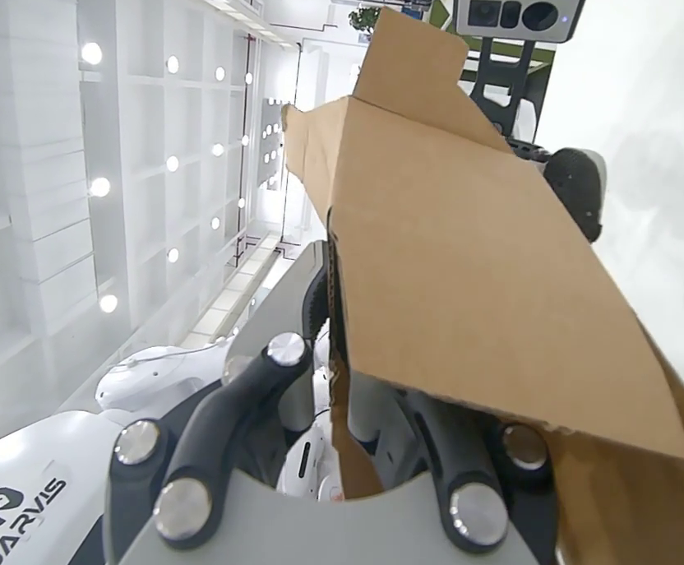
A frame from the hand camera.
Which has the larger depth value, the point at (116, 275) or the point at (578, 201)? point at (116, 275)
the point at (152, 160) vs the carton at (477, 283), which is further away point at (152, 160)
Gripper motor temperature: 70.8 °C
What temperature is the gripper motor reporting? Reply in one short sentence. The gripper motor is at 70.8 °C.
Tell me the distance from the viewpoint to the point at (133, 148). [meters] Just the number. 4.47
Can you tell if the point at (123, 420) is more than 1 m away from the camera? No.
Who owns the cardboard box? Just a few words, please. Can't tell from the photo.
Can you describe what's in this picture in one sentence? A grey and black robot gripper holds the edge of an open brown cardboard box in a bright white room with rows of round ceiling lights.
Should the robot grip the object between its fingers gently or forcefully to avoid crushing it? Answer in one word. Gently
